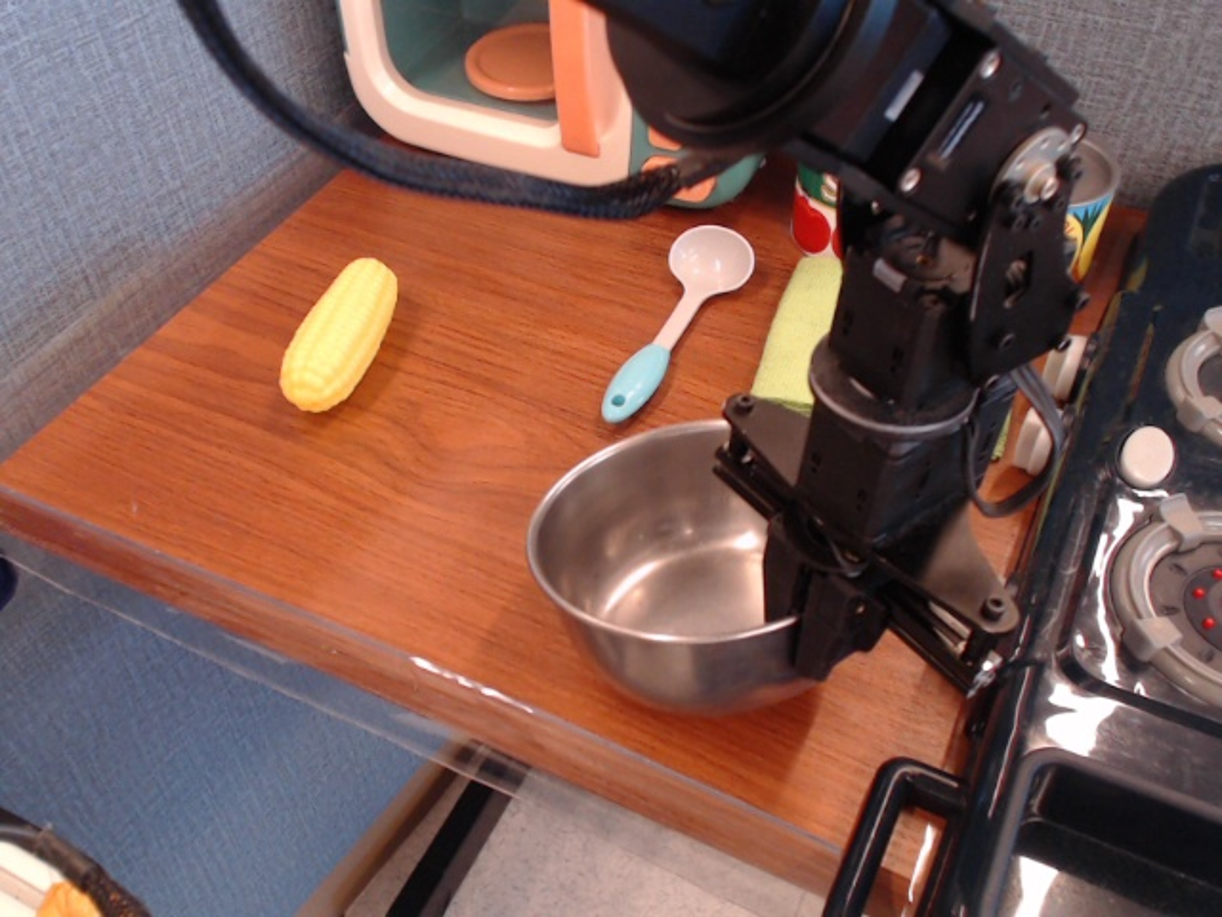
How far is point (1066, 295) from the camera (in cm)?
25.5
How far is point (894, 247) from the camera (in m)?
0.256
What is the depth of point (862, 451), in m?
0.283
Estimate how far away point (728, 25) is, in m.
0.160
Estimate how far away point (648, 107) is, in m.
0.183
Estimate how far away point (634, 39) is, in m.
0.178
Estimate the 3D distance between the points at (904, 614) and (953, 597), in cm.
2.2
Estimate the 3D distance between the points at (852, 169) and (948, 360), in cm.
7.4
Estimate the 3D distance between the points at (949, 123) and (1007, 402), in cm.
11.3
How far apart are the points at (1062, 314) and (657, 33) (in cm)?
14.5
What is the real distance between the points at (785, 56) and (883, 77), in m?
0.037
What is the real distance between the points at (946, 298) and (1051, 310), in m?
0.030
